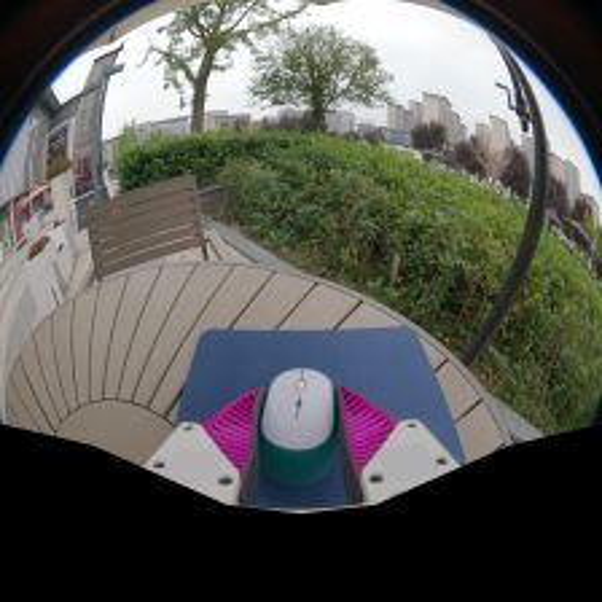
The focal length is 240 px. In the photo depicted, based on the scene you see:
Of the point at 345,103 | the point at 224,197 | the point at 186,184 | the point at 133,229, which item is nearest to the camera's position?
the point at 133,229

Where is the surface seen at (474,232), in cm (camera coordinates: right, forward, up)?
(89.2, 92.5, 34.8)

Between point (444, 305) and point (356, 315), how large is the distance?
112.4 centimetres

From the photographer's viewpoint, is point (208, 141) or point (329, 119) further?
point (329, 119)

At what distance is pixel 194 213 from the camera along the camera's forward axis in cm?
74.6

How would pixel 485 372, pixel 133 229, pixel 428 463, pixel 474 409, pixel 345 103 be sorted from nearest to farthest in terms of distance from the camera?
1. pixel 428 463
2. pixel 474 409
3. pixel 133 229
4. pixel 485 372
5. pixel 345 103

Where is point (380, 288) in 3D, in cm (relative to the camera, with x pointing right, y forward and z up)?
(48.6, 139.2, 6.8)

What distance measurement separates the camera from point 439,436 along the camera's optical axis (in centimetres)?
15.6

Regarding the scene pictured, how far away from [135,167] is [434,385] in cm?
321.8

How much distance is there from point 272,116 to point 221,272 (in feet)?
19.302

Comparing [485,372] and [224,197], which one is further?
[224,197]

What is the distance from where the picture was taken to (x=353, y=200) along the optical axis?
1505mm

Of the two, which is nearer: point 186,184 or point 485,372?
point 186,184

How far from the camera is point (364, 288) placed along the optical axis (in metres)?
1.460

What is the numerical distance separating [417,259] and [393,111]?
5587 millimetres

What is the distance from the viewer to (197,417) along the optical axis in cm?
16.9

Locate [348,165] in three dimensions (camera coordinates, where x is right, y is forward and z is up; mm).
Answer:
(444, 1941, 1279)

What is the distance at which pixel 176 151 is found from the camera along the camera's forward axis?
2190 mm

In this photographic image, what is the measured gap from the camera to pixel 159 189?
66.7cm

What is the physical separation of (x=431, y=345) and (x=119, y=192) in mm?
3298

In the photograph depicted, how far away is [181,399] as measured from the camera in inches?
7.16

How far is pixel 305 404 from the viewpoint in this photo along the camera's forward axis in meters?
0.124

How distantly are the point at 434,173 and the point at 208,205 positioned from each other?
2554 millimetres
